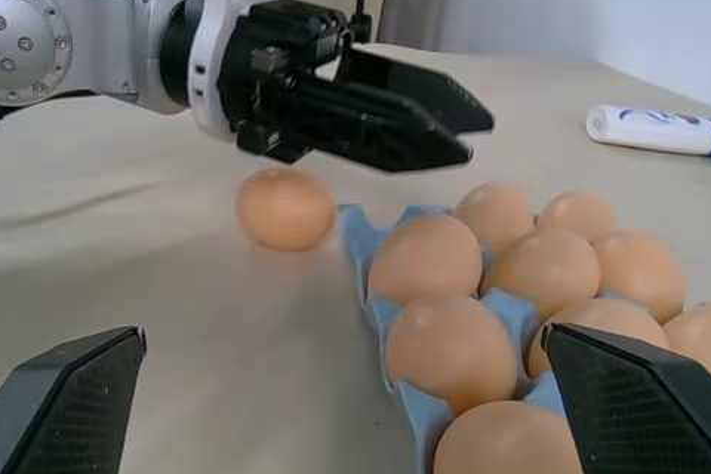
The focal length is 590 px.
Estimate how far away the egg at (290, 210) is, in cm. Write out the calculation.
Physical span ~ 5.0 cm
Edges: (236, 210), (334, 210)
Span in the image = 334 - 236 = 98 px
Depth = focal length * physical span / span in the image = 590 * 5.0 / 98 = 30.1 cm
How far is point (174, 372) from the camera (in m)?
0.225
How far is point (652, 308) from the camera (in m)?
0.241
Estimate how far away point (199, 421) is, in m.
0.206
